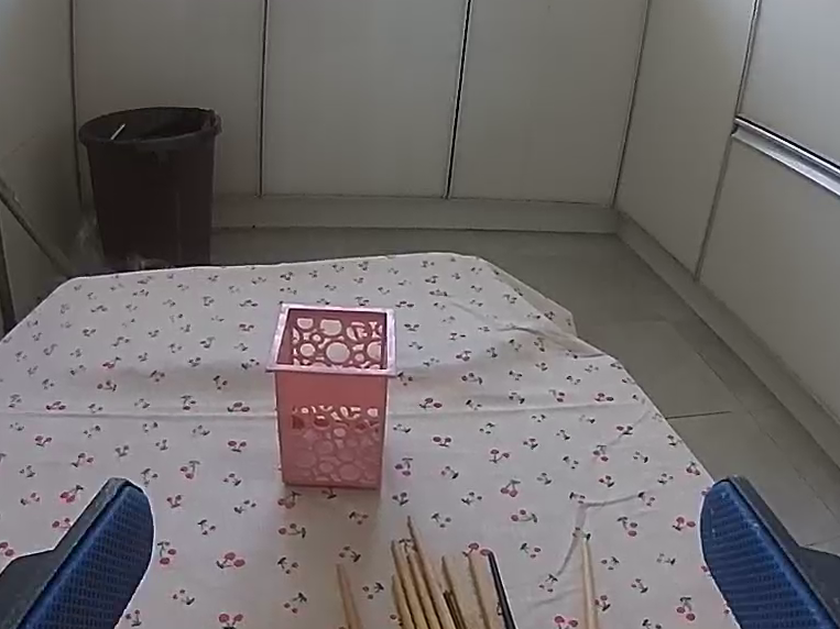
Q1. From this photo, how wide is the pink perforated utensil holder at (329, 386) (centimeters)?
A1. 6.8 cm.

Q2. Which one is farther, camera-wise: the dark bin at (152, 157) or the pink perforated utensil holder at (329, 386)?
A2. The dark bin.

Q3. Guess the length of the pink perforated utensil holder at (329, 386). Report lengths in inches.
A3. 4.8 in.

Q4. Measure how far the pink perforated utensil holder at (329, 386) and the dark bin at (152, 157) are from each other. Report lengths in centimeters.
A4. 79.3 cm.

